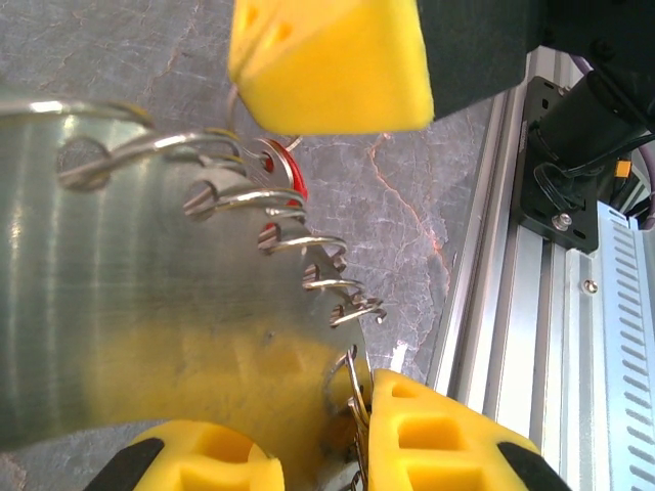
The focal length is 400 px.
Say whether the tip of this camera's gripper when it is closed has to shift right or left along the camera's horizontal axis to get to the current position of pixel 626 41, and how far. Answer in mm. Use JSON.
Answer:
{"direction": "right", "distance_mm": 71}

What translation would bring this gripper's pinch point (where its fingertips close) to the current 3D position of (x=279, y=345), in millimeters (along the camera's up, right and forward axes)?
(18, -8, -26)

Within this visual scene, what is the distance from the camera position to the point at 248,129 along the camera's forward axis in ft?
0.877

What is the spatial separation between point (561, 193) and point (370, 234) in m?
0.164

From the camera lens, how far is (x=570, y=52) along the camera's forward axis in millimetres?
106

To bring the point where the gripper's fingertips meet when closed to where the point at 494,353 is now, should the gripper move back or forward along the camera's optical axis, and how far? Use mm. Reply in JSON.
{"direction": "forward", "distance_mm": 145}

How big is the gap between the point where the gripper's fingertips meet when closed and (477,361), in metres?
0.167

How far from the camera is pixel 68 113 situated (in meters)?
0.042

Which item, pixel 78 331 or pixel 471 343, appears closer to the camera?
pixel 78 331

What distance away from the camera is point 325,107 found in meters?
0.083

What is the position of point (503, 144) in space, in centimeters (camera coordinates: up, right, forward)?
(8.6, 15.3, 33.9)

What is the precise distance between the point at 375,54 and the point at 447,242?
212 millimetres

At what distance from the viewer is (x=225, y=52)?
299 millimetres

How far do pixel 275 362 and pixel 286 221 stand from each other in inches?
0.92

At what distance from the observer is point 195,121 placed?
0.259 m

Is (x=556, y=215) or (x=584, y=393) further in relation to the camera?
(x=556, y=215)

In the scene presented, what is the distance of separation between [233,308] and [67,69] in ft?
0.879

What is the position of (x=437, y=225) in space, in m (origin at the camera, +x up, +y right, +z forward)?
(0.014, 0.078, 0.274)

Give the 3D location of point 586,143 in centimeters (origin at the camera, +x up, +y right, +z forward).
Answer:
(7.7, 19.8, 29.8)

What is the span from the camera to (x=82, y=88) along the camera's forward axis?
0.246 m

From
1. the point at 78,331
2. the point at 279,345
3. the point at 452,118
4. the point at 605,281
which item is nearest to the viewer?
the point at 78,331

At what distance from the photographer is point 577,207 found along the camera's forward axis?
307 millimetres

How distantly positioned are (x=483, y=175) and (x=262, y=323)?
29.2 cm

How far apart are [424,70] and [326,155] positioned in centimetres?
20.1

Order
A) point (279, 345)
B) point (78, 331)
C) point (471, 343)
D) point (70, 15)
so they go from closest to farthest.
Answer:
point (78, 331), point (279, 345), point (471, 343), point (70, 15)

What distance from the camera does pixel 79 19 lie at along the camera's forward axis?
273 millimetres

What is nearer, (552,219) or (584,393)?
(584,393)
